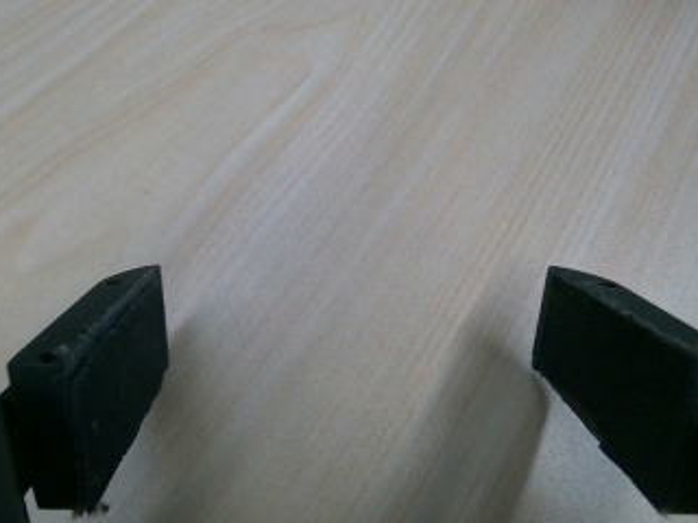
- Camera-to-point (73, 277) range? Answer in a sentence.
- In camera coordinates, point (73, 277) has a depth of 10.8 centimetres.
- So how far away from us is point (297, 356) in this picture? Answer in a sentence.
- Point (297, 356) is at a depth of 10.5 centimetres.
- Checking: how far is point (328, 456) from point (73, 277)? Answer in a sentence.
- Between point (328, 456) and point (73, 277), the distance is 7.2 centimetres.
